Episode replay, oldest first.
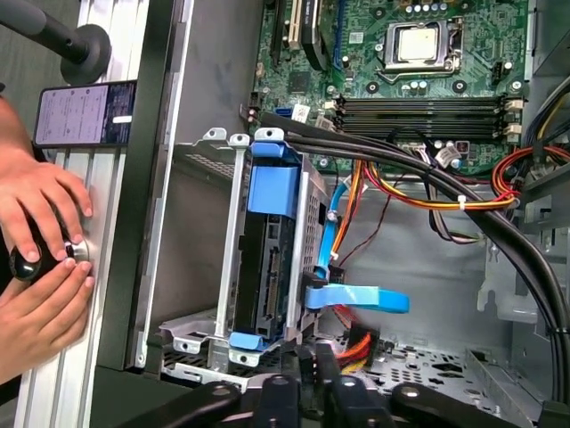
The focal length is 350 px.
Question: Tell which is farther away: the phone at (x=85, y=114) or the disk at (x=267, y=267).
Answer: the phone

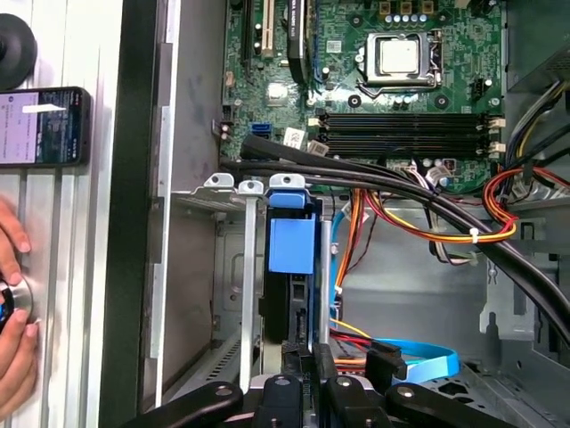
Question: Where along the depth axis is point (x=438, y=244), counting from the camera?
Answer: roughly 0.25 metres

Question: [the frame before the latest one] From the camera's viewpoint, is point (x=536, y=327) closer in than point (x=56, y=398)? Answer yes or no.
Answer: yes

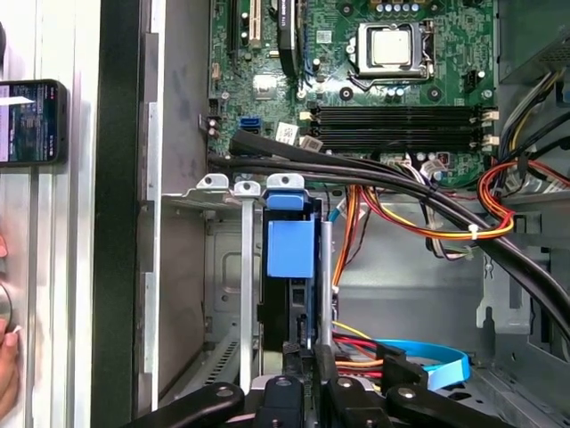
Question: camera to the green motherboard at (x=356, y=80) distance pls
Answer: roughly 0.31 metres

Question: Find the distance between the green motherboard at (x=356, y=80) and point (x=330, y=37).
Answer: roughly 0.04 metres

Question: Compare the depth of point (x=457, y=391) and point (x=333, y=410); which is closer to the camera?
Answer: point (x=333, y=410)

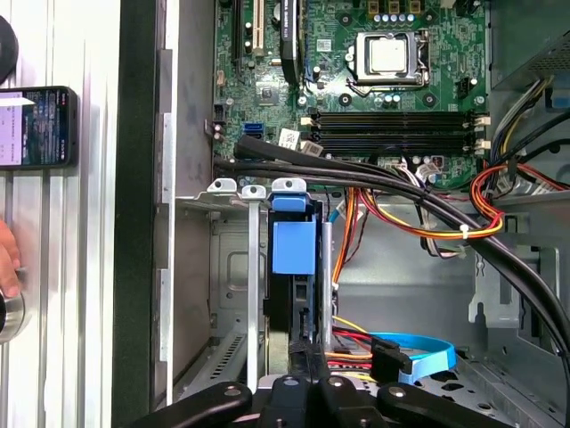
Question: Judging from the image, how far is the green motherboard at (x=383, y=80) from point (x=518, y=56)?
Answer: roughly 0.11 metres

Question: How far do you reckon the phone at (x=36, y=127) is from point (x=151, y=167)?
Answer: roughly 0.26 metres

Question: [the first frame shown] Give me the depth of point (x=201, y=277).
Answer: roughly 0.29 metres

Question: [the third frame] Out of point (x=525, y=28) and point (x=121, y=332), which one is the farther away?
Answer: point (x=525, y=28)

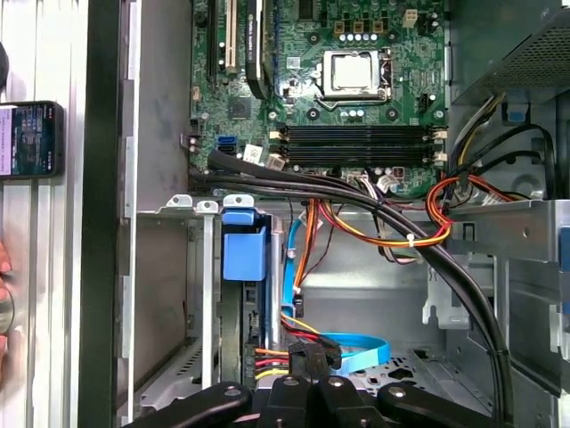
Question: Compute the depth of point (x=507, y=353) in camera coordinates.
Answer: roughly 0.21 metres

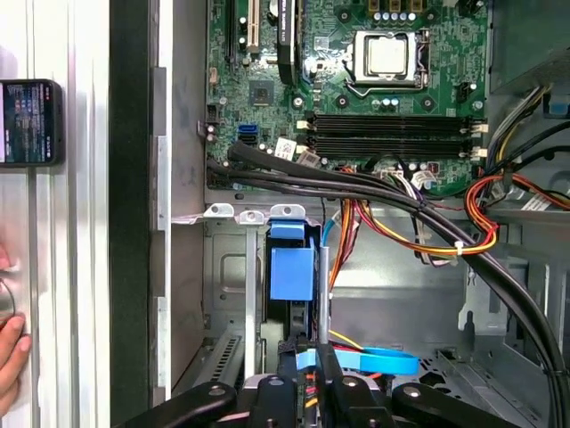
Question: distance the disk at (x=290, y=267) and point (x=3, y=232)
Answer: roughly 0.33 metres

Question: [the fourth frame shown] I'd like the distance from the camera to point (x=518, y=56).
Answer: roughly 0.28 metres

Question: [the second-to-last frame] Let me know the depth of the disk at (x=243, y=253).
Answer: roughly 0.20 metres

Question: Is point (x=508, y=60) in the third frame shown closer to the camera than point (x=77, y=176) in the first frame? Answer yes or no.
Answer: yes

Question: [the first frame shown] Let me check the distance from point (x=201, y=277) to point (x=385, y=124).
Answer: roughly 0.21 metres

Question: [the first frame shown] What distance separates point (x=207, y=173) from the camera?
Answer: roughly 0.29 metres

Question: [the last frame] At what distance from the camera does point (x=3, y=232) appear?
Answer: roughly 0.34 metres

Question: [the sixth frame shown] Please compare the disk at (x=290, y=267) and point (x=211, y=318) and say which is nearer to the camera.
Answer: the disk at (x=290, y=267)

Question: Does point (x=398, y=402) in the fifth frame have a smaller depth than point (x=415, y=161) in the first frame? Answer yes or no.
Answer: yes

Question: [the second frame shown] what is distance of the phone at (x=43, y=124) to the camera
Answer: roughly 0.35 metres

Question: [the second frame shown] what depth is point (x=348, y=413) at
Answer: roughly 0.09 metres

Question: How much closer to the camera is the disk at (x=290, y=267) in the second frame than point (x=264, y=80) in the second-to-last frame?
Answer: 0.13 metres

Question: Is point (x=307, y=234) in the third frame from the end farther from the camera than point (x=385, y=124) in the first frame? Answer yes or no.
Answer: no

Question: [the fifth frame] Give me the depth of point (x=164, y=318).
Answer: roughly 0.29 metres

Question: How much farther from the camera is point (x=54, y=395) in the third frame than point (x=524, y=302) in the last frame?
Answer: 0.12 metres

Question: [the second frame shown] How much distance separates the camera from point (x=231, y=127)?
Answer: roughly 0.32 metres

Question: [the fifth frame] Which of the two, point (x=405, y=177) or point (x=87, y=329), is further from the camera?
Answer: point (x=405, y=177)

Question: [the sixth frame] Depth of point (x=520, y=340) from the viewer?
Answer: roughly 0.32 metres

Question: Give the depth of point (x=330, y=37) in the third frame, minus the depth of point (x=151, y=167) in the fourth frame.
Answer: 0.14 metres

